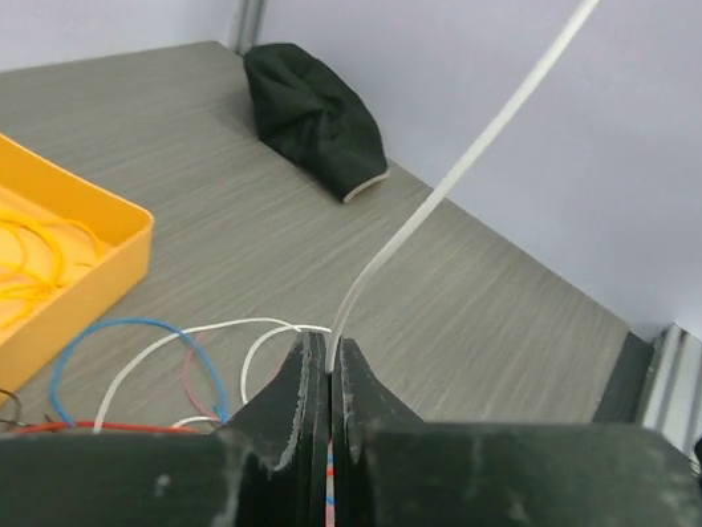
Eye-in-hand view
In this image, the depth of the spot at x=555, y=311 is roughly 57.9 centimeters.
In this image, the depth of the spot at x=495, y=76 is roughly 64.0 centimeters.
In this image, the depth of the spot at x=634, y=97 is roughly 56.6 centimeters.
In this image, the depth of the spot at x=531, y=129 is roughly 63.8 centimeters.
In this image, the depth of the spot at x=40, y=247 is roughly 41.3 centimeters.
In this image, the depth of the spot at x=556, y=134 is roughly 62.5 centimeters.
